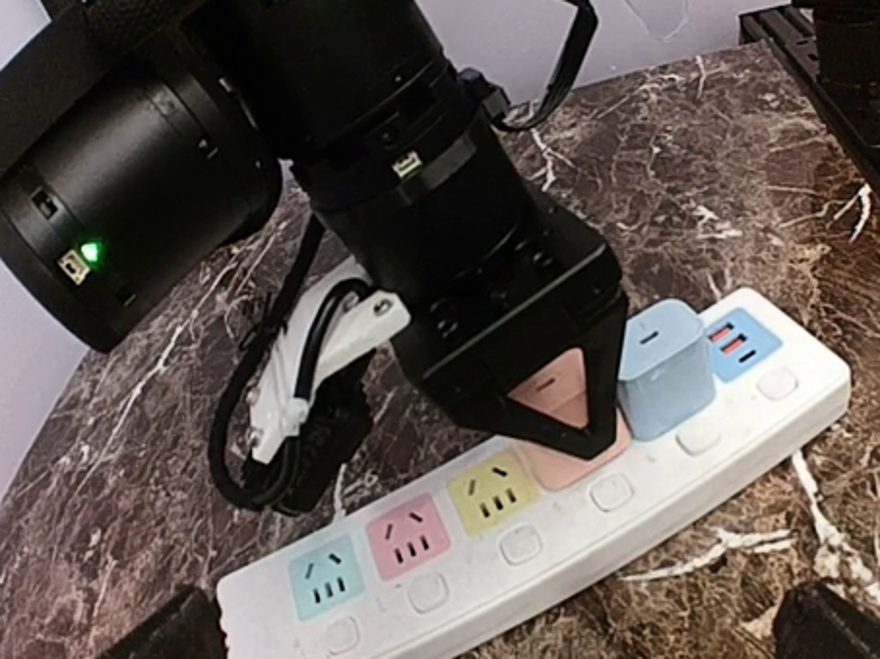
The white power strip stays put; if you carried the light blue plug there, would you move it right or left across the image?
Left.

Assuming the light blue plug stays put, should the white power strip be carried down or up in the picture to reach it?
Up.

